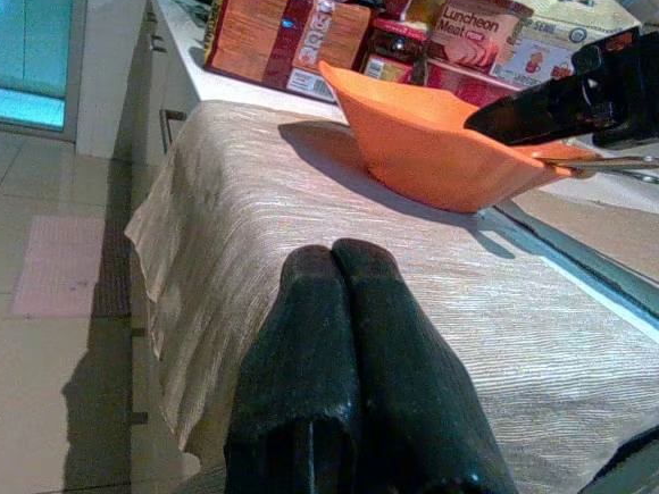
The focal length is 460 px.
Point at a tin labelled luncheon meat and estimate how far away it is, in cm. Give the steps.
Position in the image: (478, 27)
Opposite edges: (438, 18), (514, 42)
Apparent span = sqrt((514 - 438)^2 + (42 - 18)^2) = 80 px
Real span ≈ 8.9 cm
Depth = focal length * real span / apparent span = 460 * 8.9 / 80 = 51.2 cm
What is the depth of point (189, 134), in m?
0.363
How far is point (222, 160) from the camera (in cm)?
28.8
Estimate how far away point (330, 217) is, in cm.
24.2
